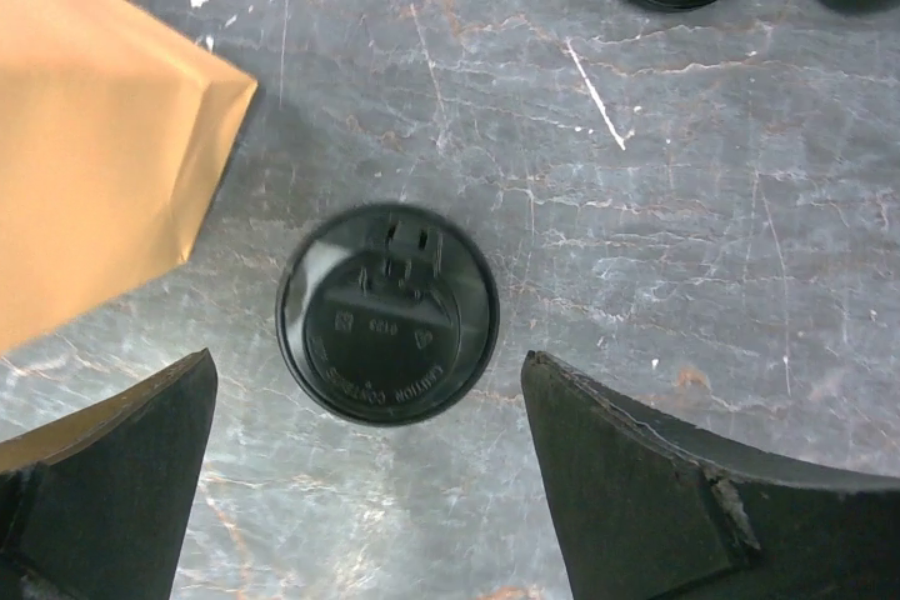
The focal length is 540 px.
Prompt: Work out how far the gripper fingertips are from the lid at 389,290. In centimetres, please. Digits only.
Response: 5.5

